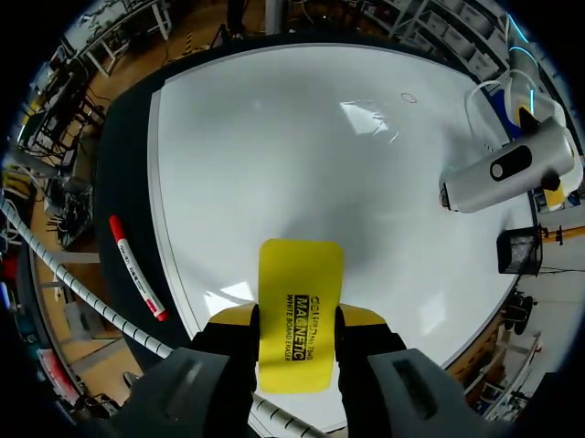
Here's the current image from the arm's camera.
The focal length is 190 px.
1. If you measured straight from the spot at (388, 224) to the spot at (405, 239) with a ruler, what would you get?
2.8 centimetres.
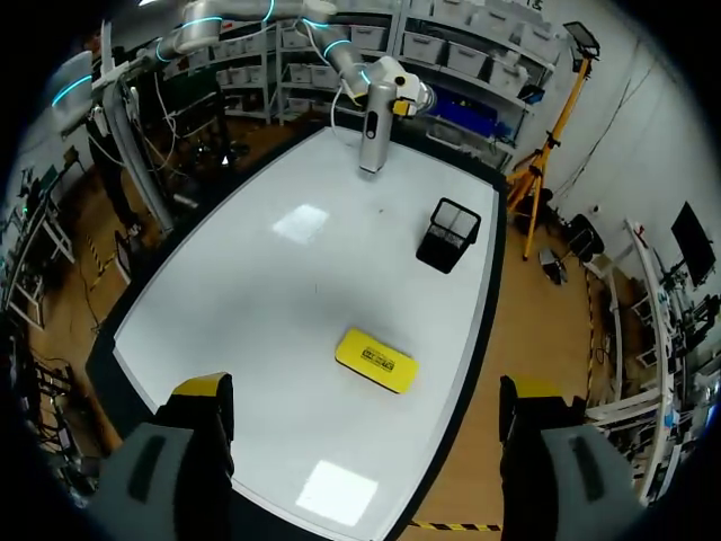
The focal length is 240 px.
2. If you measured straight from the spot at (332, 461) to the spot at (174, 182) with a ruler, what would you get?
170.2 centimetres.
